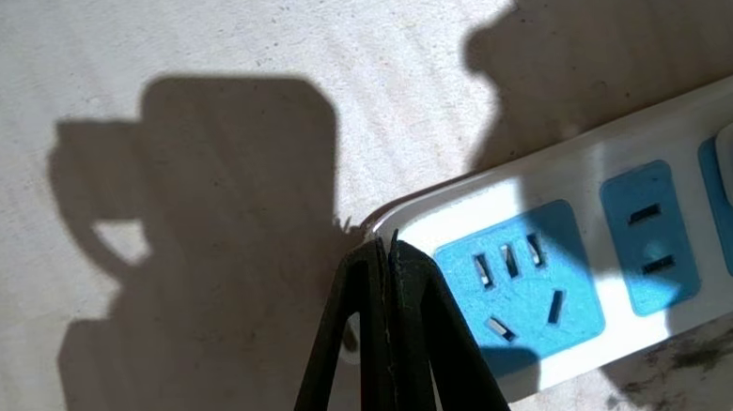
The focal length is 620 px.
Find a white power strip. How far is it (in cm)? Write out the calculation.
Position in the image: (662, 132)
Edge pixels: (647, 108), (728, 313)
Apparent span = sqrt((728 - 647)^2 + (313 - 108)^2) = 220 px
Actual span ≈ 5.6 cm
Depth = focal length * actual span / apparent span = 620 * 5.6 / 220 = 15.8 cm
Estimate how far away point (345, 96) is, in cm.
16.0
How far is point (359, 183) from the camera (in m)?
0.17
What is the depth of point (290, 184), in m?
0.16
